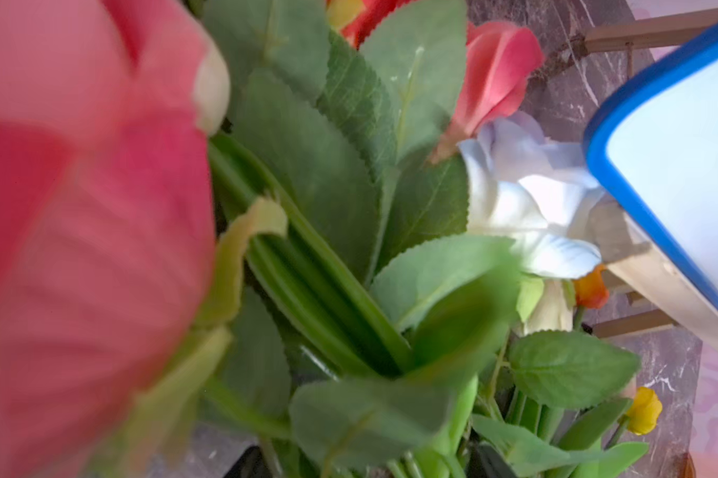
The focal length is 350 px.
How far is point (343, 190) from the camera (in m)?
0.095
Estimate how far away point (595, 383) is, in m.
0.144
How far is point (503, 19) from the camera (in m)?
0.210
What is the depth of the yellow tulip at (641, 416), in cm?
31.3
